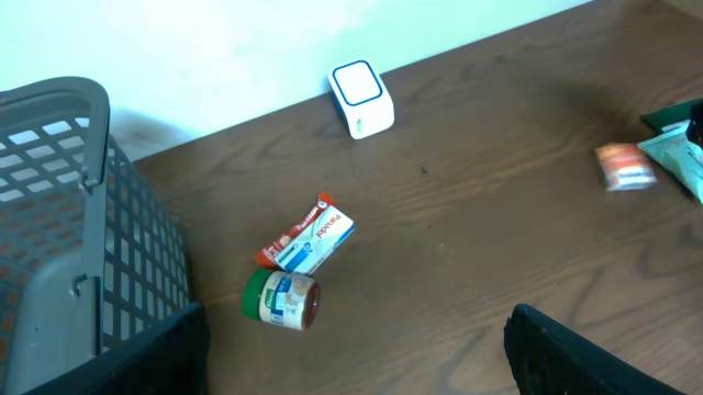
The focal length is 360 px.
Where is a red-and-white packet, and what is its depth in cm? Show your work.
Position in the image: (267, 256)
Edges: (260, 264), (331, 197)
Size in the image = √((331 − 260)² + (264 − 197)²) = 98 px
True size ≈ 15.3 cm
Distance = focal length × true size ÷ size in the image = 360 × 15.3 ÷ 98 = 56.2 cm
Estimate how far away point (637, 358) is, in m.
0.436
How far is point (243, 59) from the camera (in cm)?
62.3
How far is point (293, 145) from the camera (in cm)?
67.5
